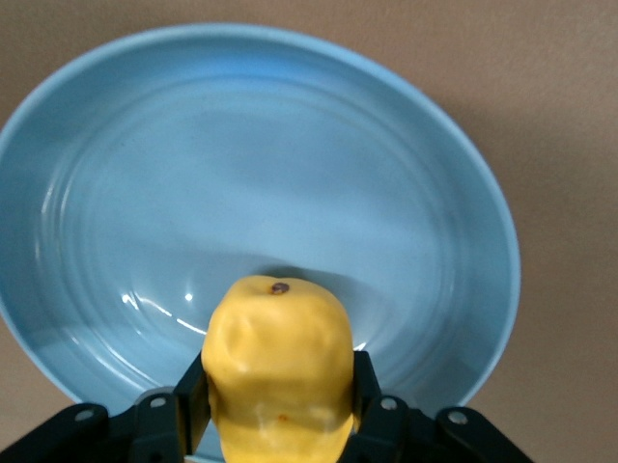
Input: What's the camera's distance to the blue plate near column 291, row 144? A rough figure will do. Tell me briefly.
Output: Estimated at 132 mm.
Input: Compute the norm of the vector from the spot at column 266, row 366 to the yellow potato near column 278, row 370. A rough figure will do. Answer in a sentence.
Output: The distance is about 4 mm.
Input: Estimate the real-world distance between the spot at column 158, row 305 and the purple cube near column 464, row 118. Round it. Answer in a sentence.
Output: I can't answer that: there isn't a purple cube in the photo.
